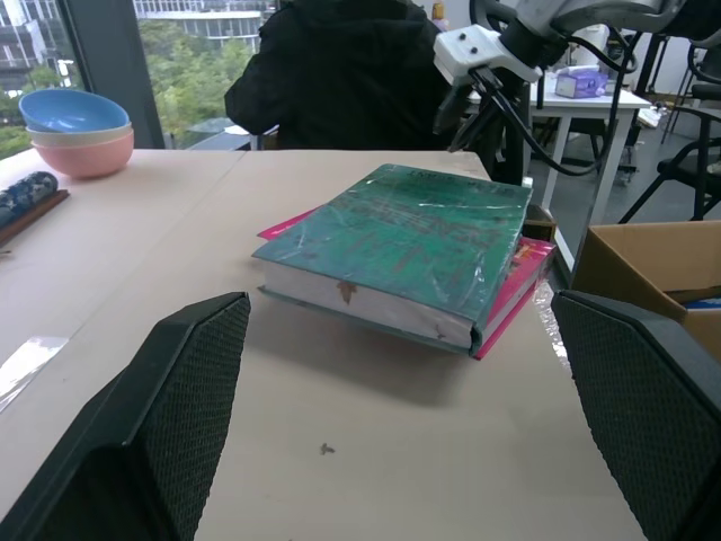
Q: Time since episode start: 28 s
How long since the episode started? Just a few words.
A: 28 s
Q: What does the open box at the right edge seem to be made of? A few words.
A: brown cardboard
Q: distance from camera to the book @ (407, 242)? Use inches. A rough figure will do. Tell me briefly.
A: In camera coordinates, the book @ (407, 242) has a depth of 13 inches.
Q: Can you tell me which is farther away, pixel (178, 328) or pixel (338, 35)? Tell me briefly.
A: When pixel (178, 328) and pixel (338, 35) are compared by camera distance, the farther is pixel (338, 35).
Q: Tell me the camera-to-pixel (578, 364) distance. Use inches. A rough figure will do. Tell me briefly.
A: The z-distance from the camera to pixel (578, 364) is 4 inches.
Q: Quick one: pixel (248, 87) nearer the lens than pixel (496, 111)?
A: no
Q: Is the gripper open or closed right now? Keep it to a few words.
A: open, fingers wide apart
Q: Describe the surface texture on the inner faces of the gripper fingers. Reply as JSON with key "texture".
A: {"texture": "fine grid of small bumps"}
